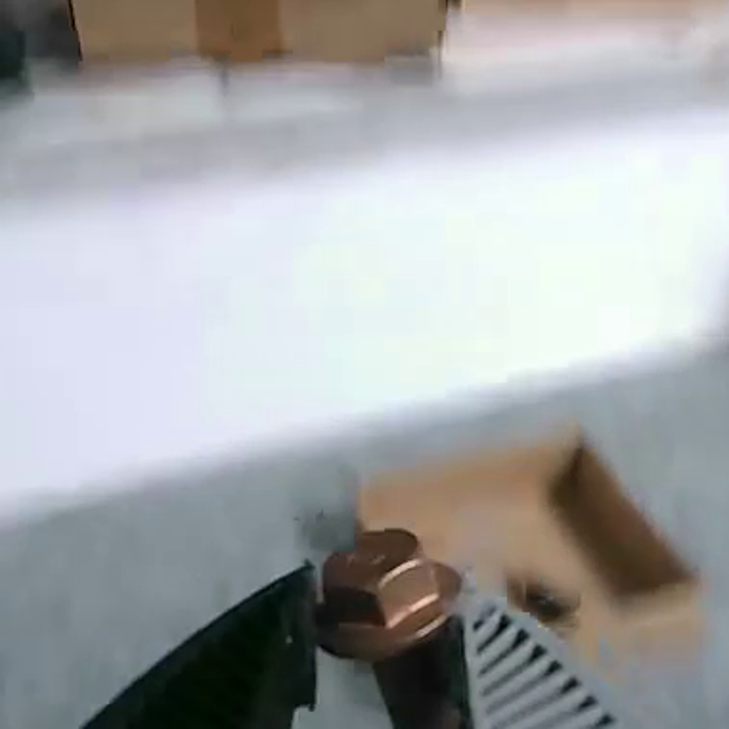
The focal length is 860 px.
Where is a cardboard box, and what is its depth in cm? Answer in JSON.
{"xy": [540, 511], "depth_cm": 57.2}
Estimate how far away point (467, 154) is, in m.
0.521
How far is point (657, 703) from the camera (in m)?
0.464
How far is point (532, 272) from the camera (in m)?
0.595
